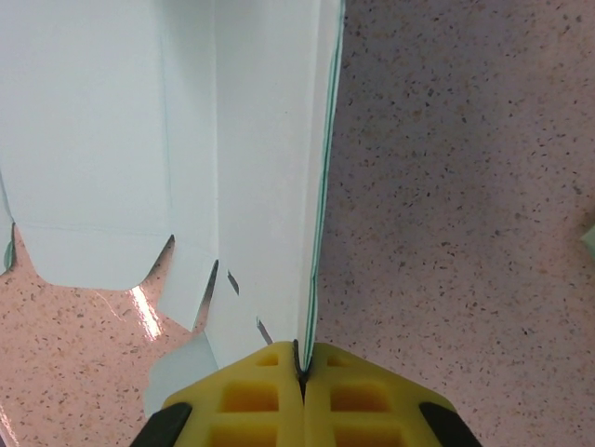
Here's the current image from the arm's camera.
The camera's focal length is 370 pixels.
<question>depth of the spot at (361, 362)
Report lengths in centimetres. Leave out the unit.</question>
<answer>7.8</answer>
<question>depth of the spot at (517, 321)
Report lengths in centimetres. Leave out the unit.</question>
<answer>25.0</answer>
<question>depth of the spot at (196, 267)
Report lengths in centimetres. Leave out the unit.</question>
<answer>22.1</answer>
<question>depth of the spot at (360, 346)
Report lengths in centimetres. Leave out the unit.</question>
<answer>24.6</answer>
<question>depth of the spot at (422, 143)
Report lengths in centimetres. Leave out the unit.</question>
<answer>23.4</answer>
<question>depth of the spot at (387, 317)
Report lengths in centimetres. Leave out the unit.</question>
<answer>24.5</answer>
